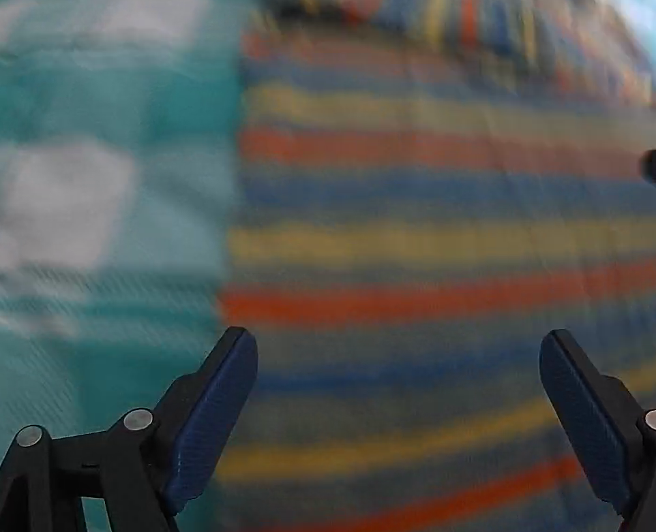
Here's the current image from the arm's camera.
depth of pixel <281, 32> (millimeters): 249
pixel <482, 314> z-depth (millimeters): 171
pixel <592, 110> depth (from camera) (millimeters): 251
depth diff pixel <509, 456> - pixel <121, 436> (millimeters): 71
pixel <531, 154> depth (from camera) (millimeters): 220
